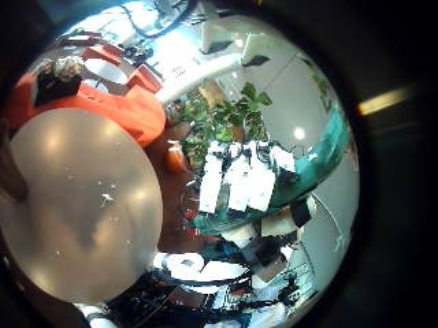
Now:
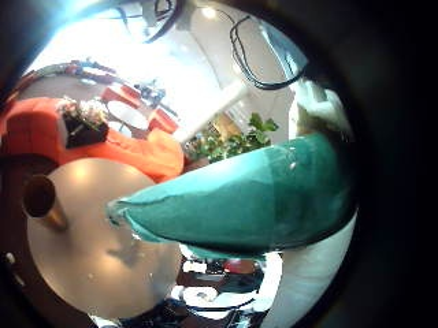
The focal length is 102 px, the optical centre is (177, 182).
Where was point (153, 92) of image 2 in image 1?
[138, 51]
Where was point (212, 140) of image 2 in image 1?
[198, 103]
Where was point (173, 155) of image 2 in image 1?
[153, 114]
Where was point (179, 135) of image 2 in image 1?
[162, 95]
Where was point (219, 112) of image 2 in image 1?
[208, 78]
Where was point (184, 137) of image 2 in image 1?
[166, 97]
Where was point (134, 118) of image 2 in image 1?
[114, 74]
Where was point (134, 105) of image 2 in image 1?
[115, 63]
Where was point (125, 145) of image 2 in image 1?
[99, 100]
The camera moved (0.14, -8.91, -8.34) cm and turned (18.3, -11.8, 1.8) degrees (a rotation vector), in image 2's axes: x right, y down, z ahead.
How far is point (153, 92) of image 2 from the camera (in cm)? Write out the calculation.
Match in image 1: (138, 51)
Lens distortion: too large to triangulate
Depth ≈ 366.6 cm
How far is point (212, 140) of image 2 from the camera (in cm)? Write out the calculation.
Match in image 1: (198, 103)
Lens distortion: too large to triangulate
Depth ≈ 214.1 cm
